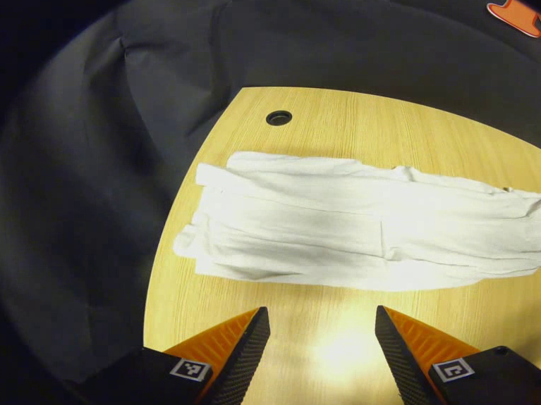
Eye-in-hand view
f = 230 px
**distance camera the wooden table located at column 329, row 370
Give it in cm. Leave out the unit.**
20.7

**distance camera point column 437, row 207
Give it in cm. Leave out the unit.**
28.5

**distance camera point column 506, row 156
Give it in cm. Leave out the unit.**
31.0

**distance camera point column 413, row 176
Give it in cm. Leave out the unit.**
31.5

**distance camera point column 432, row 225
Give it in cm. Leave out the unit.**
27.5

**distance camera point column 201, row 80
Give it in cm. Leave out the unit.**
44.6

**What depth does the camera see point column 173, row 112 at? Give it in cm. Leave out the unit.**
47.1

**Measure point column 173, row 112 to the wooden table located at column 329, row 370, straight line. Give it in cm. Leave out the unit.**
63.6

